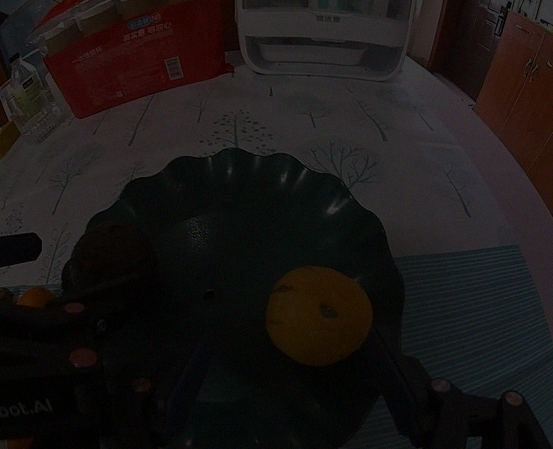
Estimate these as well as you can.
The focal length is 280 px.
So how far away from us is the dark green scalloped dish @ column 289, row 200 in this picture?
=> 20.9 cm
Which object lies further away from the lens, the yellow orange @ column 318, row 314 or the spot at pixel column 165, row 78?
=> The spot at pixel column 165, row 78
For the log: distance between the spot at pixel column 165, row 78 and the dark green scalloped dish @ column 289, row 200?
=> 32.3 cm
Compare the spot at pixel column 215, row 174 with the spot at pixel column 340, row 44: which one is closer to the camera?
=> The spot at pixel column 215, row 174
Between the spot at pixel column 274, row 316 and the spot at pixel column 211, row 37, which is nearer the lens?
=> The spot at pixel column 274, row 316
